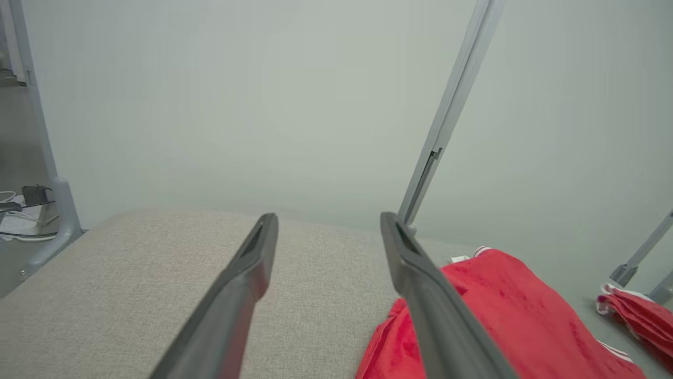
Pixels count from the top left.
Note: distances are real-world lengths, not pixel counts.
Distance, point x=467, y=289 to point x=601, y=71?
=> Roughly 30.4 in
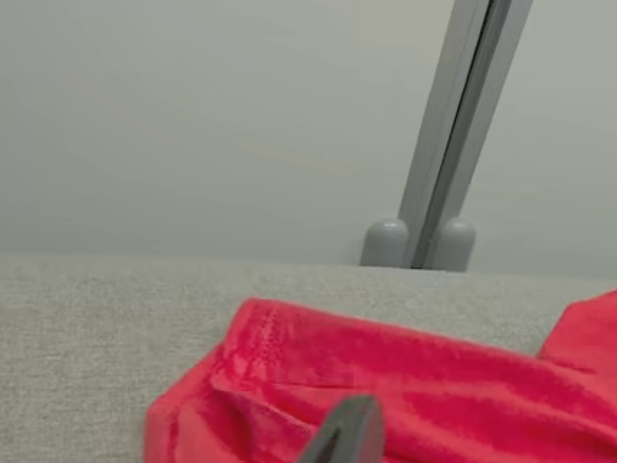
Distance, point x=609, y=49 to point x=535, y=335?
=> Roughly 15.1 in
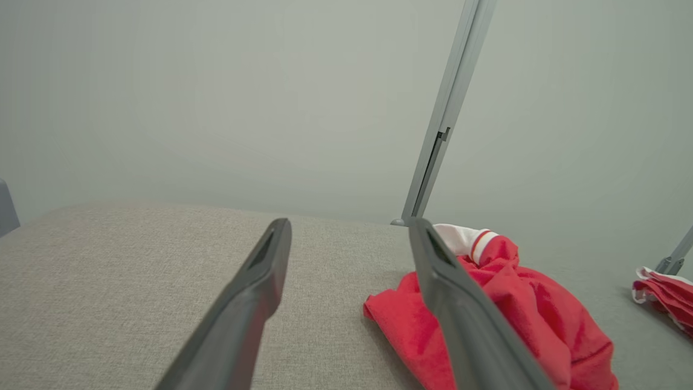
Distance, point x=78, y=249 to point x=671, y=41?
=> Roughly 47.4 in
